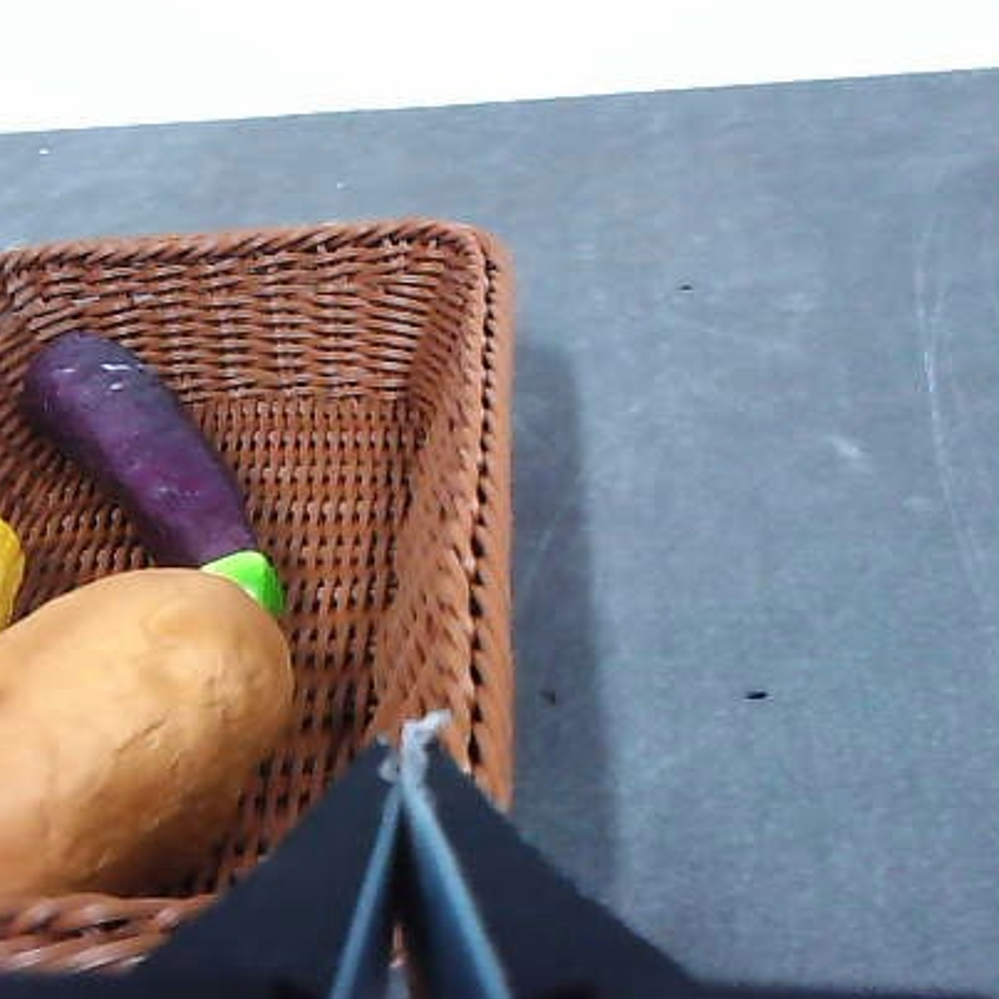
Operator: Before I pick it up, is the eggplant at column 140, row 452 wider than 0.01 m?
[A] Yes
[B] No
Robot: [A]
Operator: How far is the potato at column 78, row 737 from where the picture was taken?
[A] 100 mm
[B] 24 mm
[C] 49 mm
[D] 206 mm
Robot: [D]
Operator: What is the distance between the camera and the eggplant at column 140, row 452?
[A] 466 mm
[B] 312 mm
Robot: [B]
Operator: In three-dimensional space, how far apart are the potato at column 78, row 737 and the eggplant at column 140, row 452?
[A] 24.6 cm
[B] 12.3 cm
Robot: [B]
